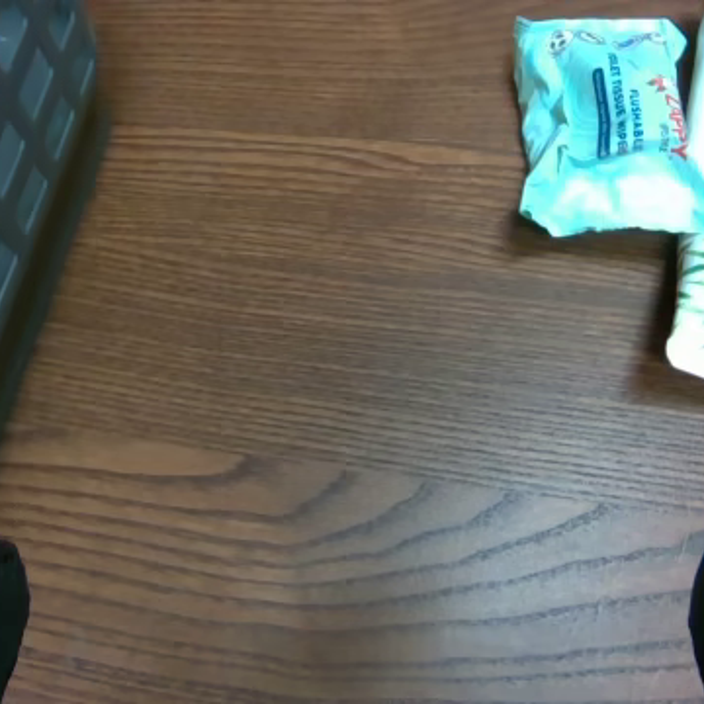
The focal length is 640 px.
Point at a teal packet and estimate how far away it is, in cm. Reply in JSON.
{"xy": [609, 182], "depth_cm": 24.9}
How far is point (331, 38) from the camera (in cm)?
33.9
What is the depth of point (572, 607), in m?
0.218
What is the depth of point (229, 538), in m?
0.238
